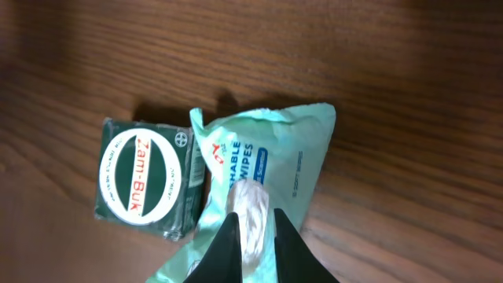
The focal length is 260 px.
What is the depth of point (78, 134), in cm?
19.4
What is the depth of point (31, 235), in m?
0.206
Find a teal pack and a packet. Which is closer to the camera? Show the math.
Teal pack: at (264, 145), depth ≈ 12.0 cm
Packet: at (151, 174), depth ≈ 14.7 cm
Compare the depths: 12.0 < 14.7
Closer: teal pack
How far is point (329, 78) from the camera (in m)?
0.143
